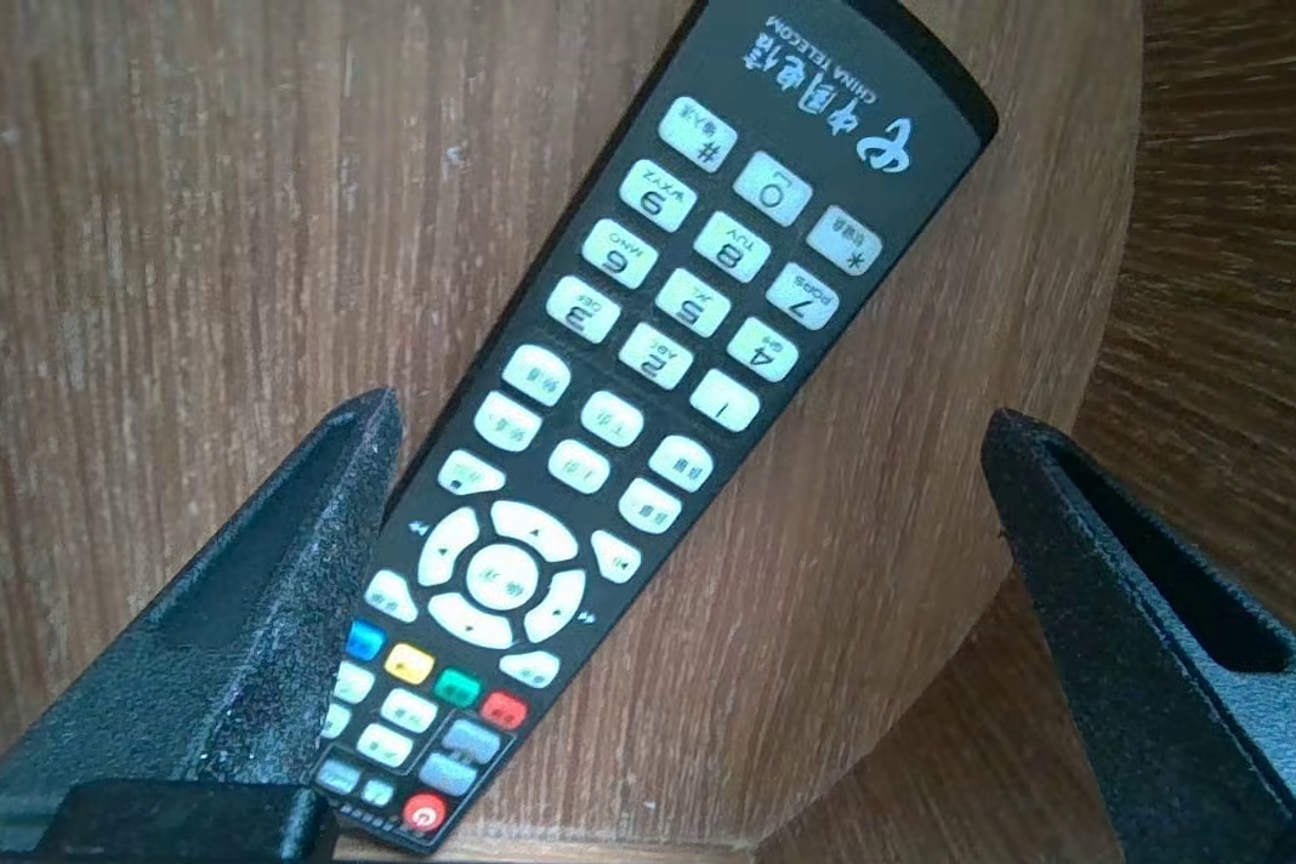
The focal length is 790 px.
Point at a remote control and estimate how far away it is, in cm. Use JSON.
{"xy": [806, 129], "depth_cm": 11.2}
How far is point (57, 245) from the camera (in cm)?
13.9
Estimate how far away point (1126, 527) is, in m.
0.088
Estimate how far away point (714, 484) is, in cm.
13.8
